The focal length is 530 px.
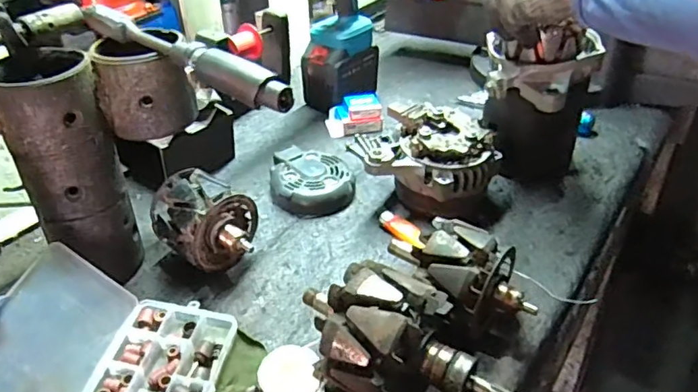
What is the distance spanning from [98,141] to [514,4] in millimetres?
407

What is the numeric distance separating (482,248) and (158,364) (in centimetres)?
30.1

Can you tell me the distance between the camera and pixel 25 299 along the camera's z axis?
42.1cm

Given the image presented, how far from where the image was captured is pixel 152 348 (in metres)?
0.460

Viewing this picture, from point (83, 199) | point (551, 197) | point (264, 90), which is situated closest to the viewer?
point (264, 90)

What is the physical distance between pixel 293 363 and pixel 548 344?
24.4 cm

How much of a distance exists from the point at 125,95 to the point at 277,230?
23.8 cm

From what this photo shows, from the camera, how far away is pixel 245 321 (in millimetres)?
516

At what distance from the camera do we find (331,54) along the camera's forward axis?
31.14 inches

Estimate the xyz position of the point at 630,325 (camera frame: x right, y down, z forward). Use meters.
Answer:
(0.750, 0.349, 1.543)

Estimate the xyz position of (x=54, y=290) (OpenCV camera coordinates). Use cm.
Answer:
(-25.7, 8.3, 44.3)

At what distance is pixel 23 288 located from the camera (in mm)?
424

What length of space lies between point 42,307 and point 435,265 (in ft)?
1.109

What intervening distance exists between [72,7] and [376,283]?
0.383 meters

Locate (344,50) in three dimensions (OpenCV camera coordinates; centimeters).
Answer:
(-0.9, -21.8, 79.3)

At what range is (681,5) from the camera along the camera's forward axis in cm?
37.4

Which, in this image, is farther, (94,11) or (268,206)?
(268,206)

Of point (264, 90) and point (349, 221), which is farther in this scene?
point (349, 221)

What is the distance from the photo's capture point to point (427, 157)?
2.016 feet

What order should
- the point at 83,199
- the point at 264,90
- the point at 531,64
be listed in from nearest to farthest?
the point at 264,90
the point at 83,199
the point at 531,64

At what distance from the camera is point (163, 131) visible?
1.592ft

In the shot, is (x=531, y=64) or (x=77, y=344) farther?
(x=531, y=64)

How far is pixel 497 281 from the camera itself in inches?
18.76
